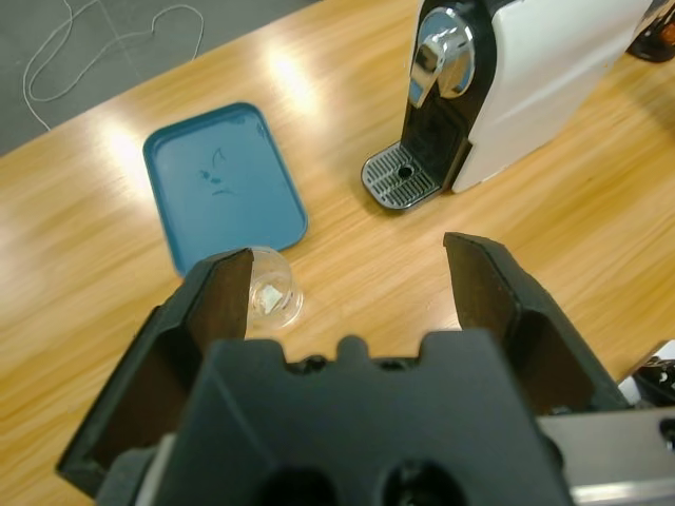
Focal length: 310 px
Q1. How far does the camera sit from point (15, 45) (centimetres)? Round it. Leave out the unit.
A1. 161

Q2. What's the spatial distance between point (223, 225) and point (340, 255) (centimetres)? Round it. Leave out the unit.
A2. 16

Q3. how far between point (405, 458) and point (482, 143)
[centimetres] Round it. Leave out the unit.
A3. 33

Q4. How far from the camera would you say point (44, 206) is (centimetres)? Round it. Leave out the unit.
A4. 41

